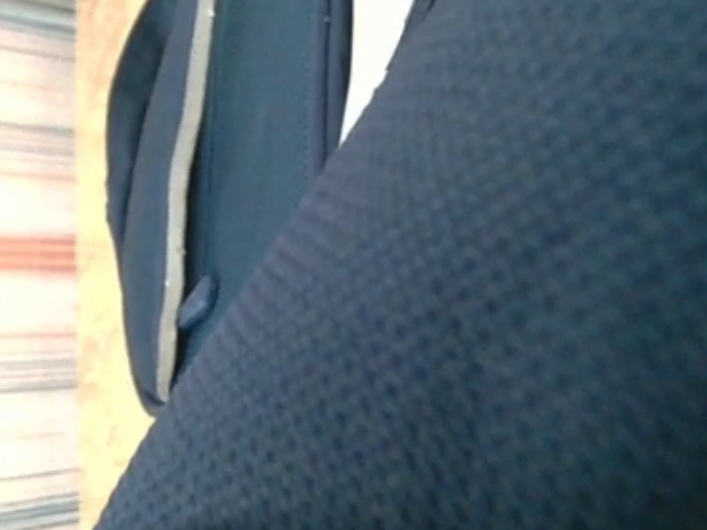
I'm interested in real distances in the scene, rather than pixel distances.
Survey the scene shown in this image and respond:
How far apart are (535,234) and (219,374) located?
0.03m

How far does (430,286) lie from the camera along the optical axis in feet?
0.19

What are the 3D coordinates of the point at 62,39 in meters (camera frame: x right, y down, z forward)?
(-0.267, -0.207, 0.665)

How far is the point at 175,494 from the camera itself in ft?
0.20

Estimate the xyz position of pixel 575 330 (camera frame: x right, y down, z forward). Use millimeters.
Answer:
(15, 4, 53)

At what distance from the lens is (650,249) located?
5.1 centimetres

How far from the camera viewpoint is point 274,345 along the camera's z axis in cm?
6.2

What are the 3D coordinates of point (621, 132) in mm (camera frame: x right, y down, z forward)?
(19, -9, 52)

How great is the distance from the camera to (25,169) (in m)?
0.64

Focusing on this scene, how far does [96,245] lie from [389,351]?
0.57 m

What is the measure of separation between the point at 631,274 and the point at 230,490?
0.112 ft

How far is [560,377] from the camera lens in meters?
0.05

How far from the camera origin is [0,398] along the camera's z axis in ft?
2.00

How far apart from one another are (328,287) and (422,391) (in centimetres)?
1.2

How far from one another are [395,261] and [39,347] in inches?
25.11

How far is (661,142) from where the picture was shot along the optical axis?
2.01 inches

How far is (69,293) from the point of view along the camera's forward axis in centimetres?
65.1
